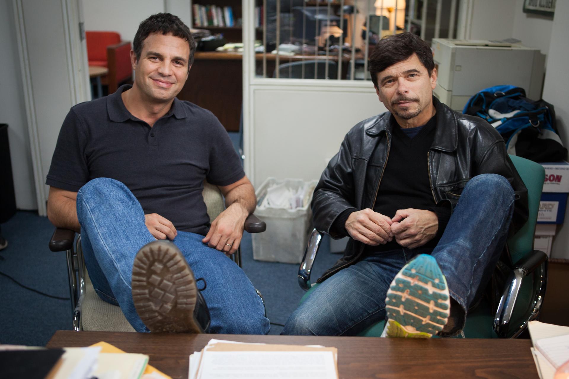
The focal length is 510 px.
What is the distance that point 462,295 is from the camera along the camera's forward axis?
1138 millimetres

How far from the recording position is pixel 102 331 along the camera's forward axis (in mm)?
1278

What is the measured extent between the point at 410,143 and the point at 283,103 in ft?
5.38

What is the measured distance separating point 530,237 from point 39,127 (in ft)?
9.38

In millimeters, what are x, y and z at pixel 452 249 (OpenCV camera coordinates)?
(400, 144, 1218)

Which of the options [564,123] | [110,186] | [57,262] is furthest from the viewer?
[57,262]

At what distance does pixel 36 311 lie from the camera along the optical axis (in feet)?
7.77

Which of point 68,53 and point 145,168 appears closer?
point 145,168

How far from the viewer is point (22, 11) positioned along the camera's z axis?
3.00 m

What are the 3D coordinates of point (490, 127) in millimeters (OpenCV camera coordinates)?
(689, -209, 1710)

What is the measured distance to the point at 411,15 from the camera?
3238mm

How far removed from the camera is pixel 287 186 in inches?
123

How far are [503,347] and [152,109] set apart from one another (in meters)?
1.34

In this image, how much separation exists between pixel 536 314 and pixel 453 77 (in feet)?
5.05

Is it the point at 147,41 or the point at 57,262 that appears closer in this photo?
the point at 147,41

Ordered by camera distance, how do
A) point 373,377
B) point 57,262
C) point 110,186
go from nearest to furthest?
point 373,377 < point 110,186 < point 57,262

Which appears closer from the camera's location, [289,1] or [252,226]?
[252,226]

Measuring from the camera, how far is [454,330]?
3.80 ft

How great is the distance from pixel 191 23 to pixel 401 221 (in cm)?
520

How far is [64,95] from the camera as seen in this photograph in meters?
3.16

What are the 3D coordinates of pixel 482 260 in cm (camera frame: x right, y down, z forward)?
(49, 18, 127)

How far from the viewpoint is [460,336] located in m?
1.36

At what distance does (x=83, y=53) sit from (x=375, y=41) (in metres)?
1.86
